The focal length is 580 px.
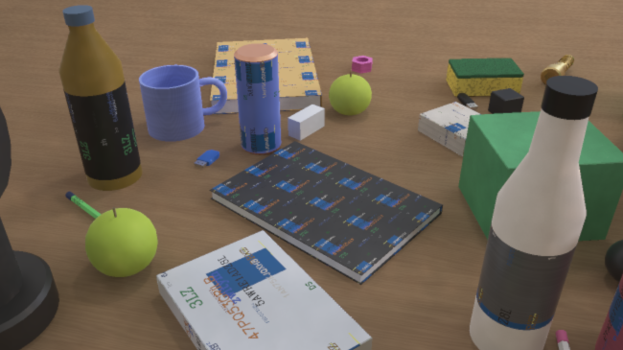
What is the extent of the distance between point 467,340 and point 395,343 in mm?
61

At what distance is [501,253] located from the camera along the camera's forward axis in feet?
1.416

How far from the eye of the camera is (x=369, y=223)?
61.0 centimetres

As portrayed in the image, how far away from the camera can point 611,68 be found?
3.200 ft

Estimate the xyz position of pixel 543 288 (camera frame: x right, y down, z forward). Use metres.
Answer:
(0.169, 0.082, 0.431)

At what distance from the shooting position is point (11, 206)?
2.157ft

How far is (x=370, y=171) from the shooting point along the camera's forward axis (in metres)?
0.718

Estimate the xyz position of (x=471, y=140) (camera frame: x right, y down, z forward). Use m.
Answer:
(0.173, -0.037, 0.639)

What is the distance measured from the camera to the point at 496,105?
0.827 metres

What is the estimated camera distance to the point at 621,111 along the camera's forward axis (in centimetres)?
84.6

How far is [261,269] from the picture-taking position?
0.535 meters

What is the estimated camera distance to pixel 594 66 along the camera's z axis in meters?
0.983

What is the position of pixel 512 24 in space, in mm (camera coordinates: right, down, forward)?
(394, -296, 1162)
